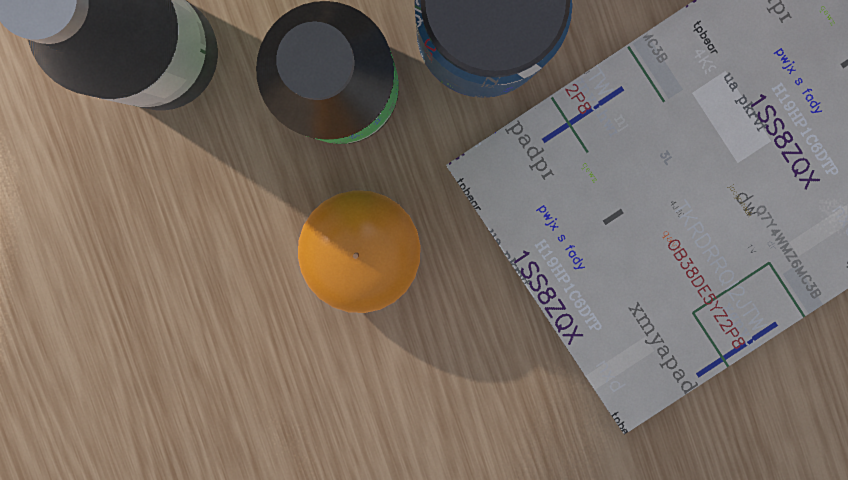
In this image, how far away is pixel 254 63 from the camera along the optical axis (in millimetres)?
720

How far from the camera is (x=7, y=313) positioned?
2.385ft

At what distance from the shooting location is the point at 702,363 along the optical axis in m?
0.717

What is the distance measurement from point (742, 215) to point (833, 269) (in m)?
0.055

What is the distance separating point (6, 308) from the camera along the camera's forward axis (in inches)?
28.61

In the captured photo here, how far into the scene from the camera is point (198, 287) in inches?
28.58

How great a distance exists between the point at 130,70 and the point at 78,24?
0.070 metres

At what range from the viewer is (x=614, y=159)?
28.04 inches

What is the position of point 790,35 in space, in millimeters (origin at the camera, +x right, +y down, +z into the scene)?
(187, -105, 709)

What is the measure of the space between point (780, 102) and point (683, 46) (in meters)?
0.058

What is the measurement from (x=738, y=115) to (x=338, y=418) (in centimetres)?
26.0

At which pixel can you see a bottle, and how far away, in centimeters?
(328, 73), 54.4 centimeters

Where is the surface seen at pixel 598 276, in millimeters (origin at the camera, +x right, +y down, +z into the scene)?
(90, 19, 715)

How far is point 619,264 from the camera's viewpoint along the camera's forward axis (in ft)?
2.346

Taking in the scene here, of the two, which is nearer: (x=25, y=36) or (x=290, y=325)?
(x=25, y=36)

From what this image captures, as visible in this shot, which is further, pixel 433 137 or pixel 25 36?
pixel 433 137

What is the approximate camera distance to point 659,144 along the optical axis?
71.2 cm
